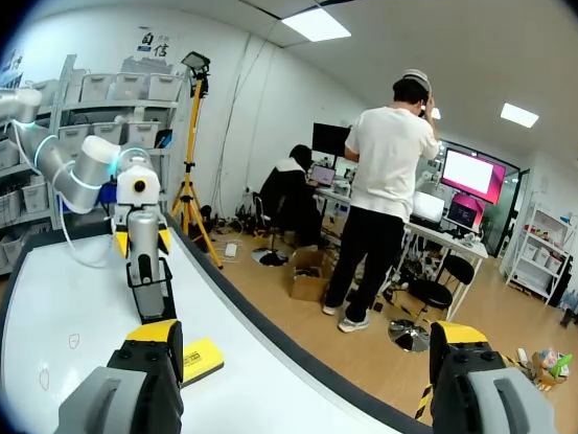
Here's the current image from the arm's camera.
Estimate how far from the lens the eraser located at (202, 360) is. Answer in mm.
That's 247 millimeters.
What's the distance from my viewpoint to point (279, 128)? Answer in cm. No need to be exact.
Its depth is about 318 centimeters.
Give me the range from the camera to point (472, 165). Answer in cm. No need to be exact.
Approximately 140 centimeters.
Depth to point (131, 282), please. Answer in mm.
About 274 millimeters from the camera.
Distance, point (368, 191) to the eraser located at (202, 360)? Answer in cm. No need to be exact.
About 111 centimeters apart.
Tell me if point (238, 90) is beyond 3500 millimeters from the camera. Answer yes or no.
No.
